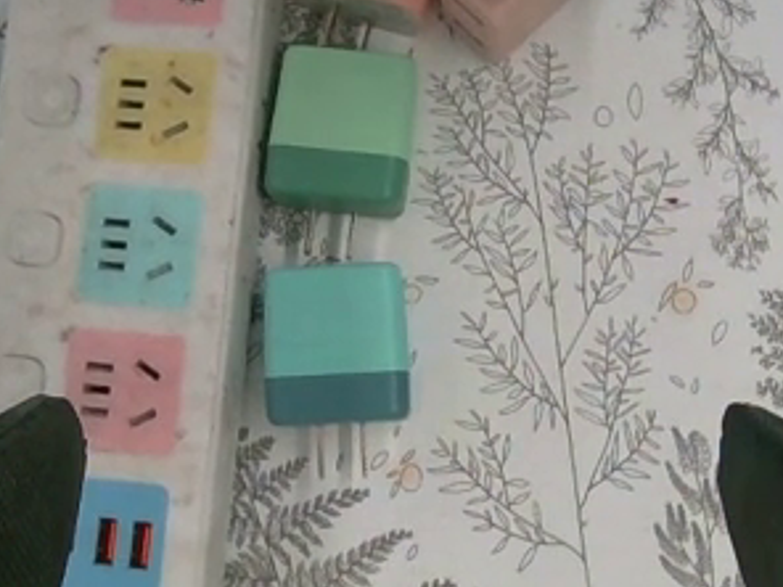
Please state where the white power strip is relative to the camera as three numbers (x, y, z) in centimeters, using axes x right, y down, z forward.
[-6.9, -1.5, 29.9]
